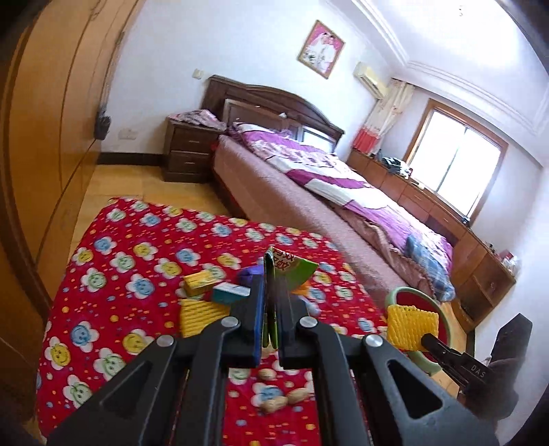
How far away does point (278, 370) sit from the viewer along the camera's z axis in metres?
0.221

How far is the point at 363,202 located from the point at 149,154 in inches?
74.84

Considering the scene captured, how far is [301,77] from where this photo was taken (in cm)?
199.0

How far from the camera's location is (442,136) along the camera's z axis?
7.861 ft

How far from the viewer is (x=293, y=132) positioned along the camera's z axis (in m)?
2.313

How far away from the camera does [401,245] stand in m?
0.859

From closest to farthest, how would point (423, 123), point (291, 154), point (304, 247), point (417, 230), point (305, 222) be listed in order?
1. point (304, 247)
2. point (305, 222)
3. point (417, 230)
4. point (291, 154)
5. point (423, 123)

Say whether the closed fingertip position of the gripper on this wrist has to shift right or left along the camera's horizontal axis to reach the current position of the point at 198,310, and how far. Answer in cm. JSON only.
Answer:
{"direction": "left", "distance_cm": 9.1}

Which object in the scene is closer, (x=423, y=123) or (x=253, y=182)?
(x=253, y=182)

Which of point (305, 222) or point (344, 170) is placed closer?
point (305, 222)

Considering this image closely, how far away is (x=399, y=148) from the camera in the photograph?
295.0cm

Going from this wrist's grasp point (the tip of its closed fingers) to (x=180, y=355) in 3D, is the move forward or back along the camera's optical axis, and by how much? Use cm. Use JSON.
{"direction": "back", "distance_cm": 7.1}

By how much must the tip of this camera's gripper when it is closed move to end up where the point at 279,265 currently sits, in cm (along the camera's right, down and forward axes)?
(0.5, -1.0, 0.4)

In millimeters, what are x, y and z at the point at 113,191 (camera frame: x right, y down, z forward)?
(-1168, -263, 1219)

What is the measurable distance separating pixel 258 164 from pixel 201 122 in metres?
0.701

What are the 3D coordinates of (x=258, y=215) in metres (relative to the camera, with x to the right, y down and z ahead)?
(-0.078, -0.065, 1.241)

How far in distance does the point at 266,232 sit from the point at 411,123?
146.33 inches

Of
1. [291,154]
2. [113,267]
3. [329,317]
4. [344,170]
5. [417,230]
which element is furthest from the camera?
[344,170]

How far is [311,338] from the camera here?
0.231 ft

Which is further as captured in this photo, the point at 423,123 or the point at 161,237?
the point at 423,123

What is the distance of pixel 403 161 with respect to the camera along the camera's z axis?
292.9cm

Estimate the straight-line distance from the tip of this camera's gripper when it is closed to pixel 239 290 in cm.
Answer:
15.5

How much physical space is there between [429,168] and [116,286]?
3887 mm

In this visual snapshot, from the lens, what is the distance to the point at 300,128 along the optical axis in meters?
2.374

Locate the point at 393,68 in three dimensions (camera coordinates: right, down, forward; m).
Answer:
(2.108, -2.750, 2.423)

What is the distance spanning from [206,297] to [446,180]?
372.2cm

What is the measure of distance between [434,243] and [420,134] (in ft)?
7.777
